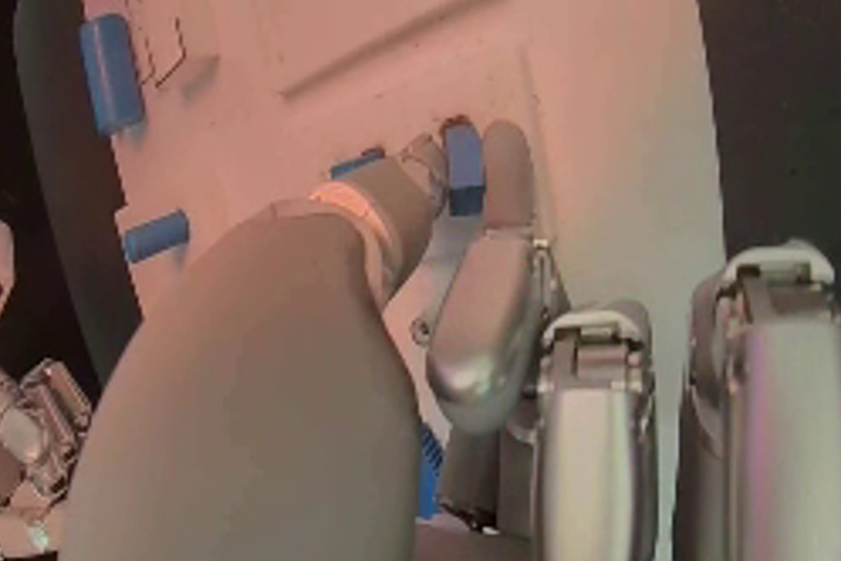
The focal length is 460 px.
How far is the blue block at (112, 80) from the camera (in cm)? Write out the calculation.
True size ≈ 6.1 cm
Edges: (101, 19), (121, 125)
Size in the image = √((121 − 101)² + (125 − 19)²) = 108 px
Distance = focal length × true size ÷ size in the image = 460 × 6.1 ÷ 108 = 26.0 cm
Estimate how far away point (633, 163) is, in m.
0.130
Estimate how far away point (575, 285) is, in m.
0.150
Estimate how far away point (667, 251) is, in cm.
13.1
